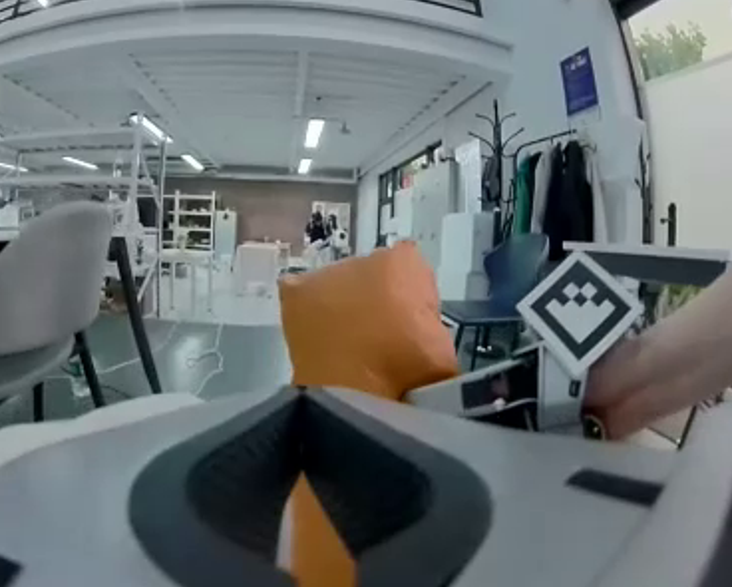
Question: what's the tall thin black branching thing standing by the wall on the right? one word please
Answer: rack

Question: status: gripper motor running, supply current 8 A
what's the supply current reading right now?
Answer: the supply current is 8 A.

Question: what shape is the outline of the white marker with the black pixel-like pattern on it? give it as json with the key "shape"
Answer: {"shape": "diamond"}

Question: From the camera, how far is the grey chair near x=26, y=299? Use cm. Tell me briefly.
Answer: Somewhere near 33 centimetres.

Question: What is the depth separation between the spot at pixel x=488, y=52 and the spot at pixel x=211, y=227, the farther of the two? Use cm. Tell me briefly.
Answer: 278 centimetres, approximately.

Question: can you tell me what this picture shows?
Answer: it's a wide-angle view from a gripper in a bright, open workspace, with a puffy orange object in front, someone's arm on the right, and chairs, shelves and hanging clothes around the room.

